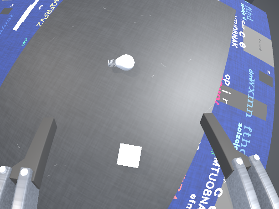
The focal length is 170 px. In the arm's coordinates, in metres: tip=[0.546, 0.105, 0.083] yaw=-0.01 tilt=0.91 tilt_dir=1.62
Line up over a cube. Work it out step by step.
Cube: at (129, 155)
Spot straight below the gripper: (130, 137)
Offset right in the image ≈ -0.003 m
Offset up in the image ≈ -0.029 m
Image right, in the arm's axes = (cos(yaw), sin(yaw)) = (cos(-0.01), sin(-0.01)) = (1.000, -0.010)
Image up, in the arm's axes = (-sin(yaw), cos(yaw)) = (0.010, 1.000)
Move = offset right · image right + offset up · image up = -0.003 · (1.000, -0.010) + (-0.029) · (0.010, 1.000) = (-0.003, -0.029) m
Goal = tip + move = (0.546, 0.105) + (-0.003, -0.029) = (0.543, 0.076) m
Distance to move = √((-0.003)² + (-0.029)²) = 0.029 m
Lined up to begin with (within 0.02 m)? 0.029 ≥ 0.02, so no
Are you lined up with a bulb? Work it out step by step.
Bulb: at (122, 62)
Spot straight below the gripper: (130, 137)
Offset right in the image ≈ -0.008 m
Offset up in the image ≈ 0.123 m
Image right, in the arm's axes = (cos(yaw), sin(yaw)) = (cos(-0.01), sin(-0.01)) = (1.000, -0.010)
Image up, in the arm's axes = (-sin(yaw), cos(yaw)) = (0.010, 1.000)
Move = offset right · image right + offset up · image up = -0.008 · (1.000, -0.010) + 0.123 · (0.010, 1.000) = (-0.007, 0.123) m
Goal = tip + move = (0.546, 0.105) + (-0.007, 0.123) = (0.539, 0.228) m
Distance to move = √((-0.007)² + 0.123²) = 0.123 m
Lined up (within 0.02 m)? 0.123 ≥ 0.02, so no
